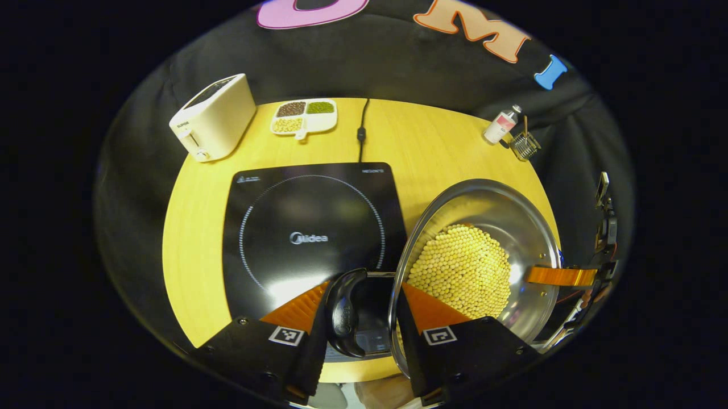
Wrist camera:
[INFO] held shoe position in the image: not in this picture
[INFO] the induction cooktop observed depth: 225 millimetres
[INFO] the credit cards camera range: not found
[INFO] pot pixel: (475,264)
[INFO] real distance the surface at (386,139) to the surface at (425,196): 172 millimetres
